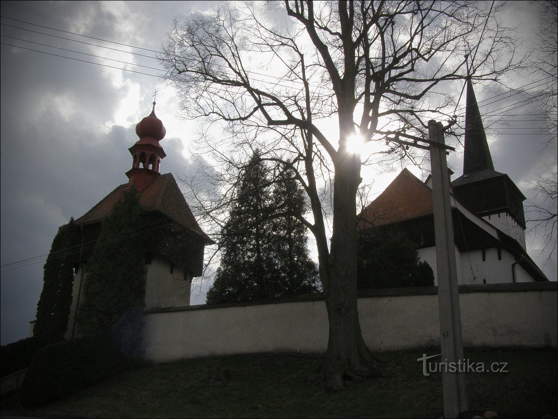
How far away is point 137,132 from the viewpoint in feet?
83.6

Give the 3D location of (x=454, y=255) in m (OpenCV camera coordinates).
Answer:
(2.89, 0.75, 7.29)

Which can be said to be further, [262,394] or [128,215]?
[128,215]

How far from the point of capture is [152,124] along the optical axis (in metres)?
25.2

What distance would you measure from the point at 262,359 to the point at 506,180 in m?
23.8

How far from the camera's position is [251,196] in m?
12.7

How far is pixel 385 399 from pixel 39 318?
643 inches

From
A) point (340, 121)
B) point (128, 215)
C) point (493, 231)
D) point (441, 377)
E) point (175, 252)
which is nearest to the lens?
point (441, 377)

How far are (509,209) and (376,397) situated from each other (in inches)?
970

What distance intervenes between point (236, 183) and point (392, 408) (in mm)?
7059

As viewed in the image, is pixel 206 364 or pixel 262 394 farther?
pixel 206 364

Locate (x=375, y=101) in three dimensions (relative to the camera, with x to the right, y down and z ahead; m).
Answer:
(2.70, -3.04, 12.42)

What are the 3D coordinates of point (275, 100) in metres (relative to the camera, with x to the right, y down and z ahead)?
(-0.11, -3.02, 12.23)

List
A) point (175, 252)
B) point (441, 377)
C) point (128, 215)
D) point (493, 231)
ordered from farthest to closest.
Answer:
1. point (493, 231)
2. point (128, 215)
3. point (175, 252)
4. point (441, 377)

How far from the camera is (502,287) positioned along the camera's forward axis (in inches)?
448

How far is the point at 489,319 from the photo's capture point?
1126cm

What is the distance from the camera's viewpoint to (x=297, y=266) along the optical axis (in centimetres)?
1647

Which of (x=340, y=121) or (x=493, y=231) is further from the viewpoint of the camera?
(x=493, y=231)

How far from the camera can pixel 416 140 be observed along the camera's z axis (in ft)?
25.8

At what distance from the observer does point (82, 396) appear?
13.4m

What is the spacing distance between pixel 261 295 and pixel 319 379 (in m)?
6.19

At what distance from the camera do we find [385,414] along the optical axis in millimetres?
7613

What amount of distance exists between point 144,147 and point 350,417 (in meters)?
20.5
